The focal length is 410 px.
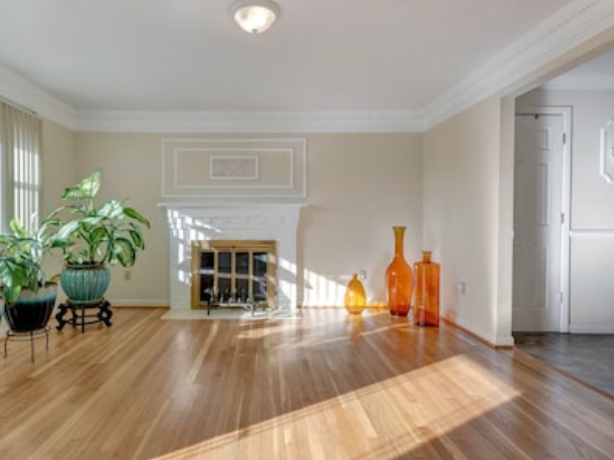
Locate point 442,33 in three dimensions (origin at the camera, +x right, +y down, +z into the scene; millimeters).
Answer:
(932, -1382, 2971)

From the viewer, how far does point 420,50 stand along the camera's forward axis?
3.26 m

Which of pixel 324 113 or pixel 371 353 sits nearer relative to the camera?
pixel 371 353

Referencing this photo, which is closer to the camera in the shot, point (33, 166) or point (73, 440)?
point (73, 440)

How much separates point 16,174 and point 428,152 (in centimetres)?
452

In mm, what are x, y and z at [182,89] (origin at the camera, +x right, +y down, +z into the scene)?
(-1266, -1415, 3983)

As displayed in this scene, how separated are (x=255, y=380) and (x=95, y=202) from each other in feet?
11.1

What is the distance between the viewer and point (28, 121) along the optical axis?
154 inches

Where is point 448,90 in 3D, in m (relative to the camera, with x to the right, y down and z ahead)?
(1.41, -1.42, 4.31)

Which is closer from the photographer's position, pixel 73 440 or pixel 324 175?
pixel 73 440

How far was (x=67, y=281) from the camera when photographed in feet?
12.1

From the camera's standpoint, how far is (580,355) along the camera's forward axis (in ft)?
11.6

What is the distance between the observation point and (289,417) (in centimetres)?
222

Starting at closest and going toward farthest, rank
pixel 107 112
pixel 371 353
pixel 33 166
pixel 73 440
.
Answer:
pixel 73 440 → pixel 371 353 → pixel 33 166 → pixel 107 112

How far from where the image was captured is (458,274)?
4349mm

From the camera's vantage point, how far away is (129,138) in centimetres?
491

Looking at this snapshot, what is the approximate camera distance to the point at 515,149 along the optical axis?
4180 millimetres

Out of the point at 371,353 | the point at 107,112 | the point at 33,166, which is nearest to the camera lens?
the point at 371,353

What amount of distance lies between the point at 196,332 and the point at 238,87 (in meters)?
2.45

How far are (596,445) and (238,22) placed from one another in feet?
9.86

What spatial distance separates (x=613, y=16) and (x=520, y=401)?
2.28 m

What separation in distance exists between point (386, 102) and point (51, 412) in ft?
13.9

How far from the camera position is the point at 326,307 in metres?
5.14
